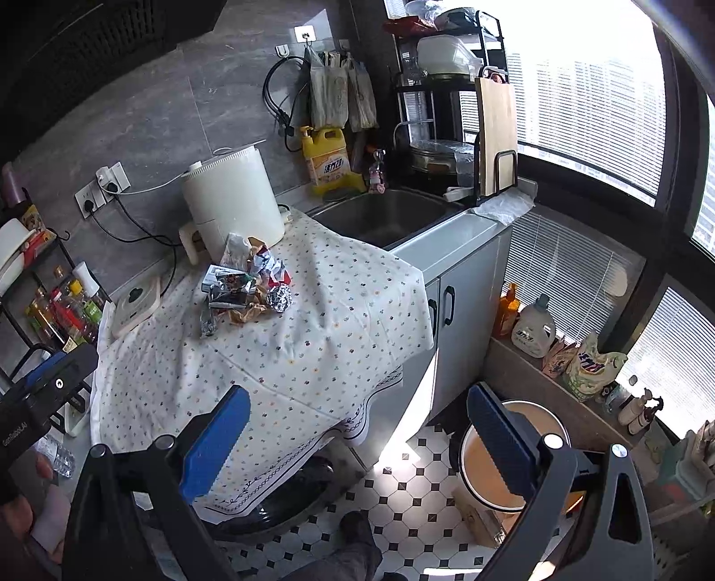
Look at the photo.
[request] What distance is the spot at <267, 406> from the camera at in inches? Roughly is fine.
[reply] 16 inches
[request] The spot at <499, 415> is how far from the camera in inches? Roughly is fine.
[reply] 3 inches
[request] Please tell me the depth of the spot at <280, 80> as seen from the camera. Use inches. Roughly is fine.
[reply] 24 inches
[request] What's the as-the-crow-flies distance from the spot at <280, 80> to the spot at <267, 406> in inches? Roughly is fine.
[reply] 35 inches
